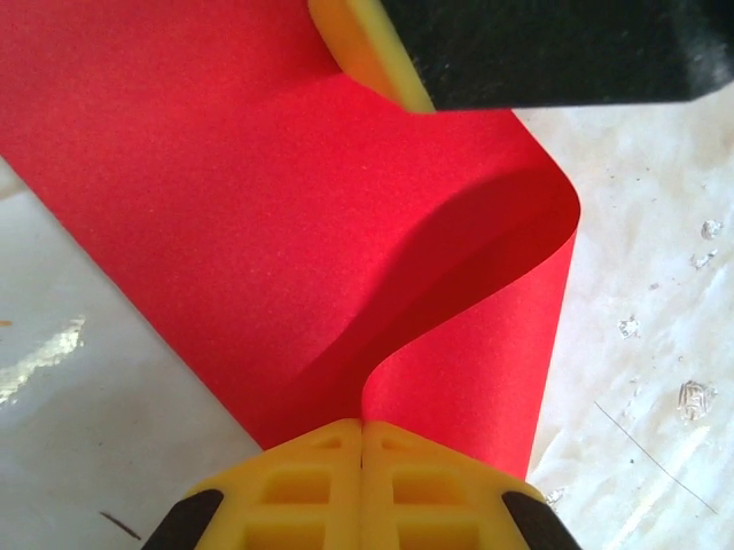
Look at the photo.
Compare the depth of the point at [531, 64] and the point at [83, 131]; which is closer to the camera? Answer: The point at [531, 64].
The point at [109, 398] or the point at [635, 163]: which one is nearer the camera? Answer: The point at [109, 398].
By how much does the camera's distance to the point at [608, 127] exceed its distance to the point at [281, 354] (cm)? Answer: 3.0 centimetres.
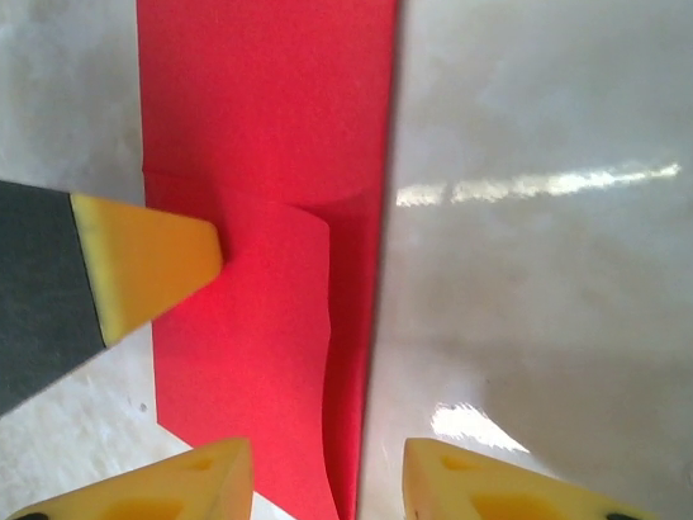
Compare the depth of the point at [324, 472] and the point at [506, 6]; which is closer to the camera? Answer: The point at [506, 6].
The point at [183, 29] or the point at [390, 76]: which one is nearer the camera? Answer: The point at [390, 76].
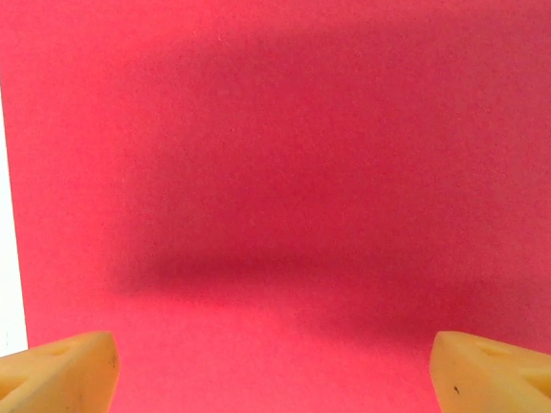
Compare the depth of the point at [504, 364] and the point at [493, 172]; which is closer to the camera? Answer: The point at [504, 364].
